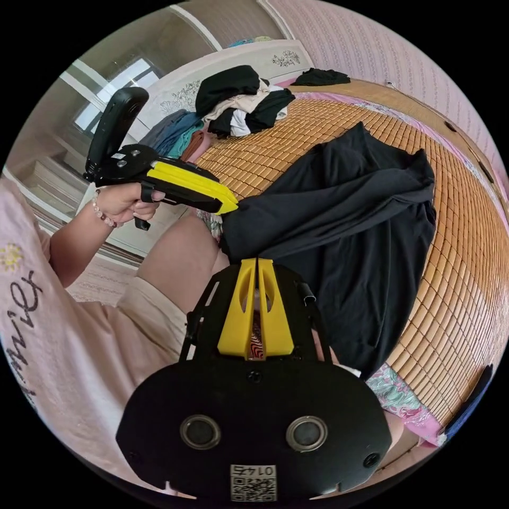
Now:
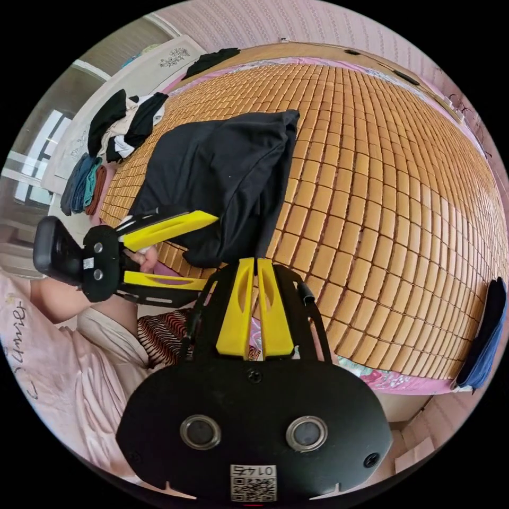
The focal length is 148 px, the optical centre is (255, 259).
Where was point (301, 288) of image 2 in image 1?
on the gripper
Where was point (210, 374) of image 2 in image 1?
on the gripper
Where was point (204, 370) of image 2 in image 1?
on the gripper
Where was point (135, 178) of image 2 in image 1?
[257, 165]
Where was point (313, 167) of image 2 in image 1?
[444, 260]
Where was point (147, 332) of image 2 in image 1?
hidden
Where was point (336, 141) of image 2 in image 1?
[456, 242]
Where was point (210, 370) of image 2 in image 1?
on the gripper
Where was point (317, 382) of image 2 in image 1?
on the gripper
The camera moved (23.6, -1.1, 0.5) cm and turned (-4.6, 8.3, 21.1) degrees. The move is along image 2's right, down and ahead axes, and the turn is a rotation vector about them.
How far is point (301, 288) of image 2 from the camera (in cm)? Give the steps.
Match in image 1: it moves with the camera, so can't triangulate
Depth ≈ 8.6 cm
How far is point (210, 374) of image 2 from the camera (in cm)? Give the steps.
Match in image 1: it moves with the camera, so can't triangulate
Depth ≈ 4.3 cm
